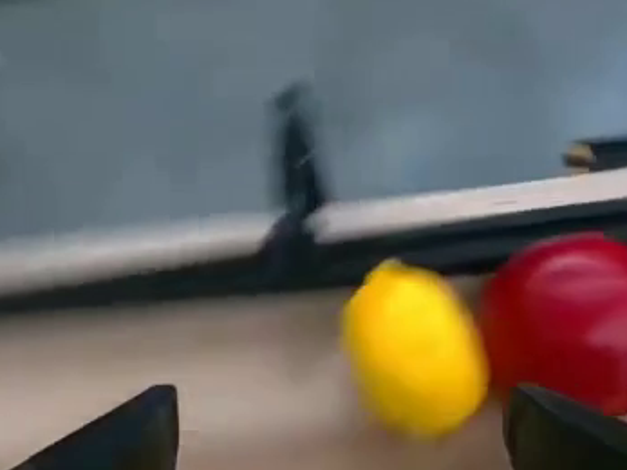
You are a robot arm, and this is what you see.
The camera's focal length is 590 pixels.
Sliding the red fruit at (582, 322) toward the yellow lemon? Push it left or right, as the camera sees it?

left

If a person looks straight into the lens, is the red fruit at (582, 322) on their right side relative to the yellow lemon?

no

